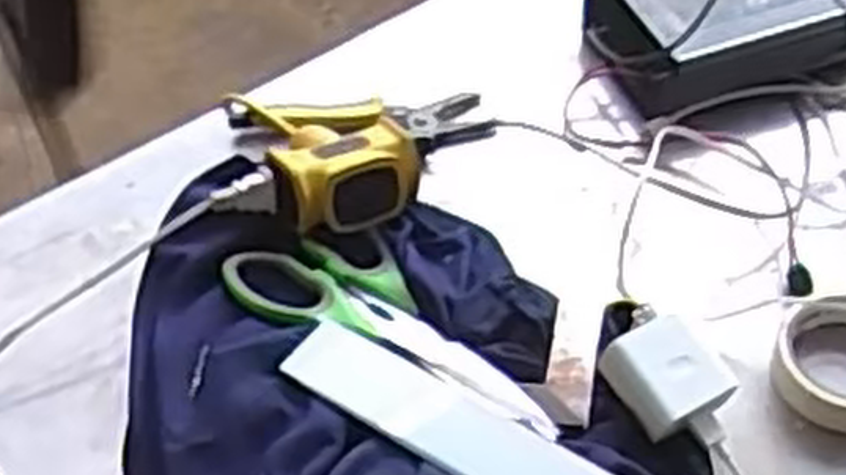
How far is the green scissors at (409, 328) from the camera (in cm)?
72.6
